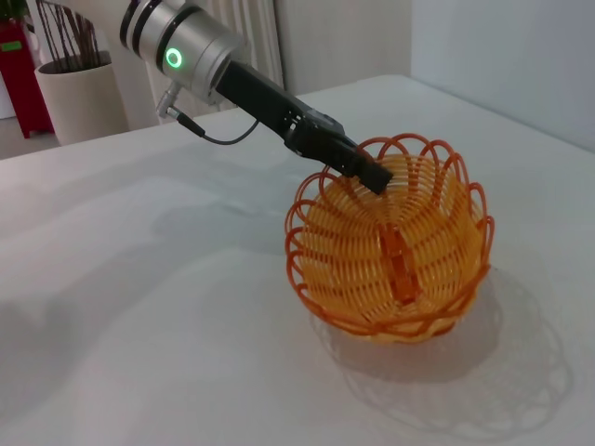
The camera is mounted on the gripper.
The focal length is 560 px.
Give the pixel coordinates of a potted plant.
(79,88)
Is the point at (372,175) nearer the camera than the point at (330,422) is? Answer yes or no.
no
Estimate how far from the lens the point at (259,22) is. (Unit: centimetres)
221.7 cm
